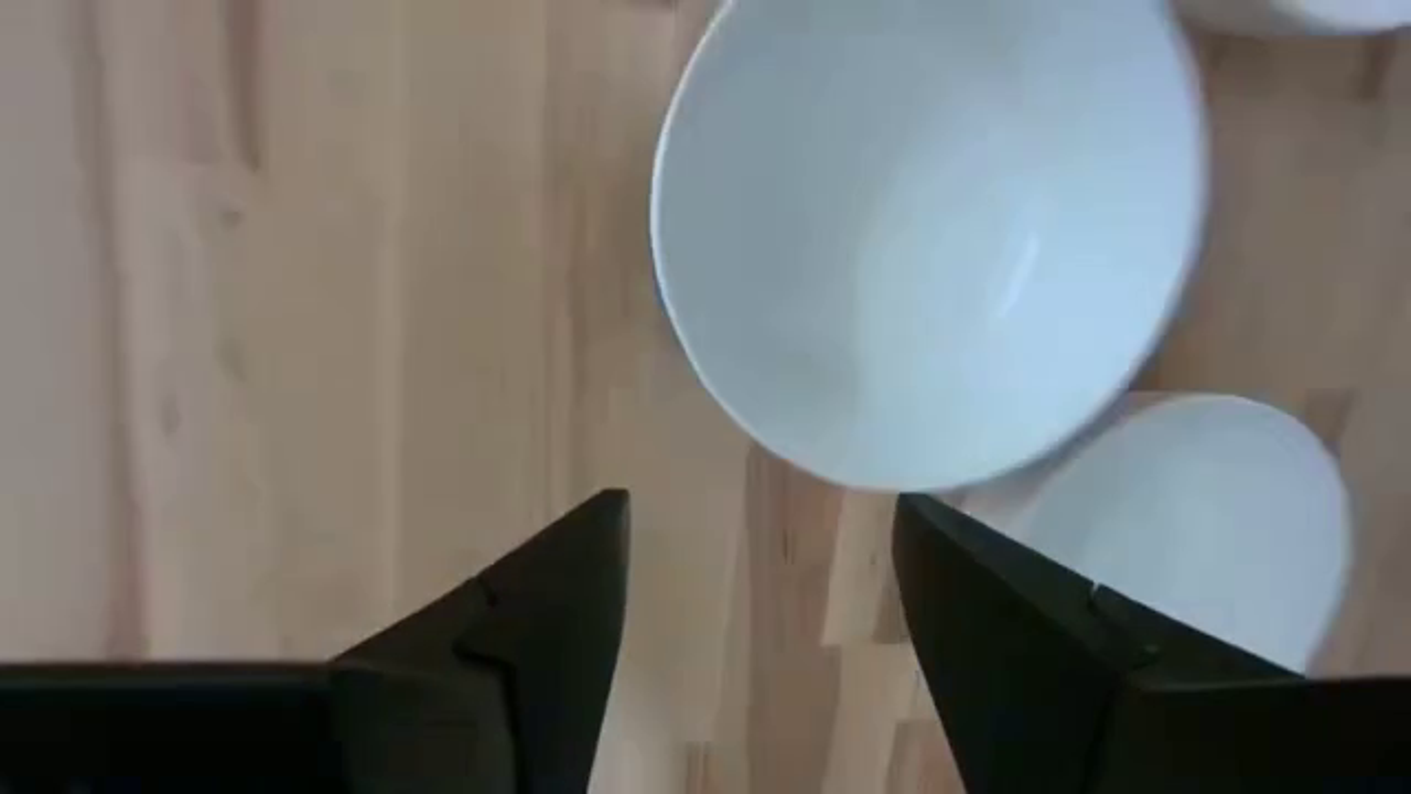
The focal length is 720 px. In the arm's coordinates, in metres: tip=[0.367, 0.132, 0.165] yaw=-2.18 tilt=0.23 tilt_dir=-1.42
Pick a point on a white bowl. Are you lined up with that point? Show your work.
White bowl: at (929, 179)
Spot straight below the gripper: (665, 367)
Error right in the picture ~ 0.095 m
Error up in the picture ~ 0.069 m
Picture right, in the arm's axes = (cos(yaw), sin(yaw)) = (cos(-2.18), sin(-2.18)) = (-0.572, -0.820)
Picture up, in the arm's axes = (-sin(yaw), cos(yaw)) = (0.820, -0.572)
Move = error right * picture right + error up * picture up = 0.095 * (-0.572, -0.820) + 0.069 * (0.820, -0.572) = (0.002, -0.117) m
New position = tip + move = (0.367, 0.132) + (0.002, -0.117) = (0.369, 0.015) m
Length of the move = sqrt(0.002**2 + (-0.117)**2) = 0.117 m
Lined up (within 0.02 m)? 0.117 >= 0.02, so no
